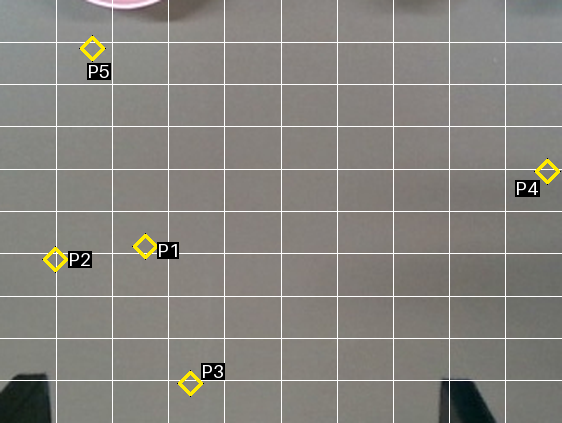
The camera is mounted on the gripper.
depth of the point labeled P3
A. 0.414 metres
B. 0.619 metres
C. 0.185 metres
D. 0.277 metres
B
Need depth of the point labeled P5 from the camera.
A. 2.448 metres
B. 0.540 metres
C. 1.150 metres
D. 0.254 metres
B
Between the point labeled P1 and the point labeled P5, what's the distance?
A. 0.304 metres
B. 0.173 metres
B
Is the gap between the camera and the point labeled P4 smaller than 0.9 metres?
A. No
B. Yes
B
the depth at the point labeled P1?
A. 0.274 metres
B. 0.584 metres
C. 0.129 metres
B
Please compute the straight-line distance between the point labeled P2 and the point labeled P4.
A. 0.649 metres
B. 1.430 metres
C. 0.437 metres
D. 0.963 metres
C
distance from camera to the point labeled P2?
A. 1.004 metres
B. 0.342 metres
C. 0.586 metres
C
